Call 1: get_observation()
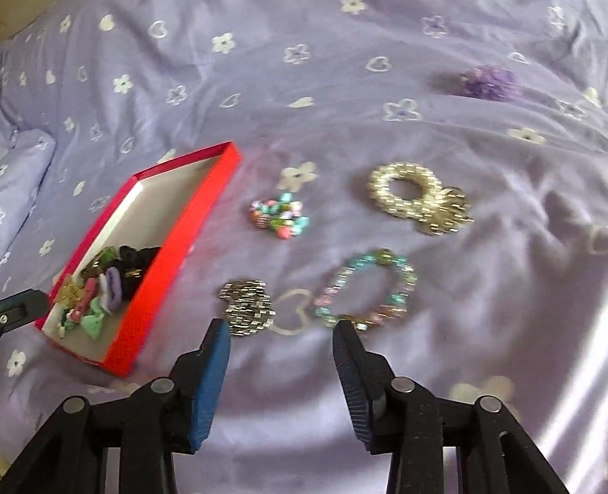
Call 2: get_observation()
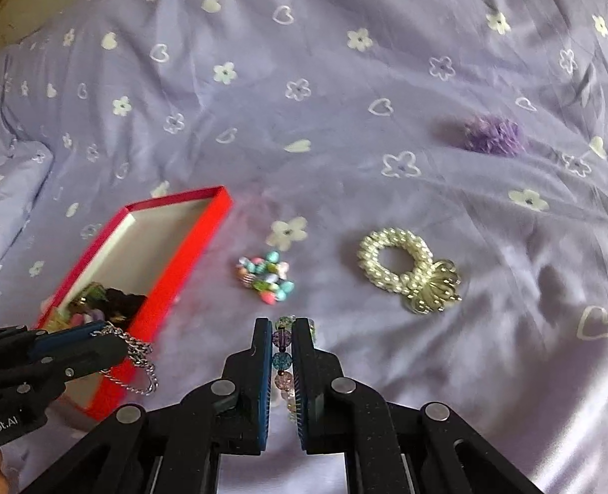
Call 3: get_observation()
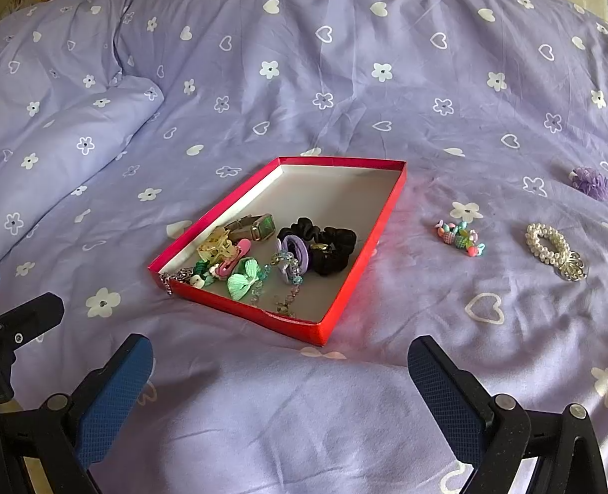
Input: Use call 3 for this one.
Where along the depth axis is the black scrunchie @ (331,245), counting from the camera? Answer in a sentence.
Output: Its depth is about 0.309m.
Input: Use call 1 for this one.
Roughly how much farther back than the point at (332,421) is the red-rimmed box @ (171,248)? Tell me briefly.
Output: About 0.120m further away.
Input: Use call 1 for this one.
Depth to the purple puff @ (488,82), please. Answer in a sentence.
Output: It's about 0.277m away.
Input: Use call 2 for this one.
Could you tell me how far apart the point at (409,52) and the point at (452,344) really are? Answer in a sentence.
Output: I'd say 0.441m.
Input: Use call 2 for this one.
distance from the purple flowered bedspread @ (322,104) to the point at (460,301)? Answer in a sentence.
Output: That's roughly 0.372m.
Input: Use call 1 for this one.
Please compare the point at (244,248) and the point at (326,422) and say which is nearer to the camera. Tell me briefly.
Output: The point at (326,422), I think.
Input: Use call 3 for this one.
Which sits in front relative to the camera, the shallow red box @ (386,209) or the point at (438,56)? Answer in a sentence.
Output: Pretty sure it's the shallow red box @ (386,209).
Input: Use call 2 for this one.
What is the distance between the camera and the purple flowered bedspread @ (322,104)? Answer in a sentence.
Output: The depth is 0.449m.
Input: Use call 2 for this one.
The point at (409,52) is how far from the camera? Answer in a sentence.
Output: It's roughly 0.402m from the lens.
